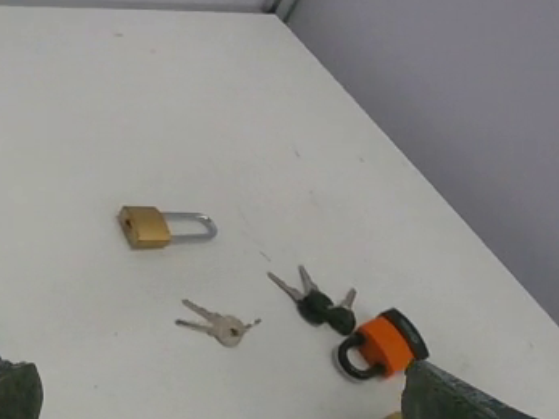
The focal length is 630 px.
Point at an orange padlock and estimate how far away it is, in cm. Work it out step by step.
Location: (387, 340)
Opposite edges: (366, 322), (392, 374)
Size in pixels = √((392 − 366)² + (374 − 322)²) = 58 px
Real size ≈ 4.1 cm
Depth = focal length × real size ÷ size in pixels = 630 × 4.1 ÷ 58 = 44.5 cm
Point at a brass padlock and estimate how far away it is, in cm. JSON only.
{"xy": [144, 224], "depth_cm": 41.5}
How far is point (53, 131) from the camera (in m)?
0.444
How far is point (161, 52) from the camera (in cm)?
57.3
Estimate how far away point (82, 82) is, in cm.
49.1
